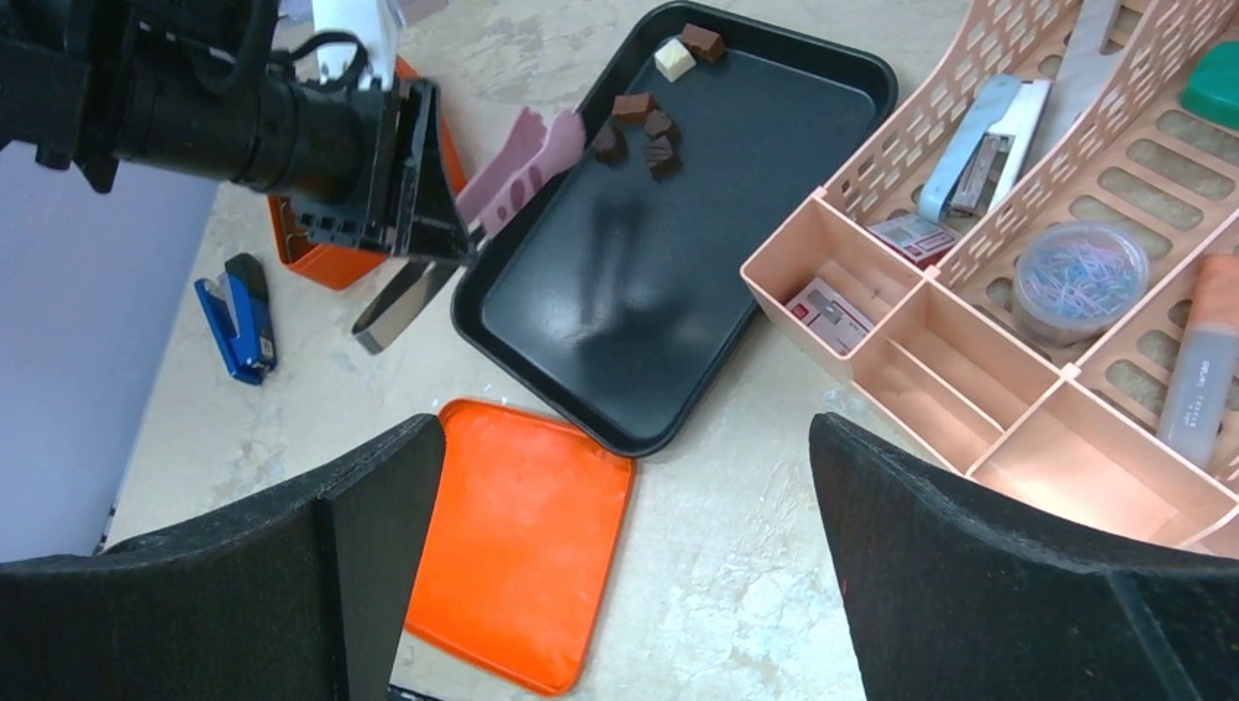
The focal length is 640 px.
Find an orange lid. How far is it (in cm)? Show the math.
Location: (535, 485)
Edge pixels: (478, 665), (544, 418)
Apparent size = √((544 - 478)² + (665 - 418)²) = 256 px
Real size ≈ 18.9 cm
Distance from the camera = focal length × real size / apparent size = 640 × 18.9 / 256 = 47.2 cm
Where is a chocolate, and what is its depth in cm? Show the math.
Location: (703, 43)
Edge pixels: (680, 35), (725, 52)
Apparent size = √((725 - 680)² + (52 - 35)²) = 48 px
Real size ≈ 4.1 cm
Distance from the camera = focal length × real size / apparent size = 640 × 4.1 / 48 = 54.7 cm
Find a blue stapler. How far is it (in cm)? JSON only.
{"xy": [234, 298], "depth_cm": 65.7}
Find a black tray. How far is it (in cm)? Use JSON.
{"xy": [604, 303], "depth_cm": 51.2}
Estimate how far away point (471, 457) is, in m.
0.519
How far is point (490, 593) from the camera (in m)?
0.480
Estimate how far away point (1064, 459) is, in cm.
34.3
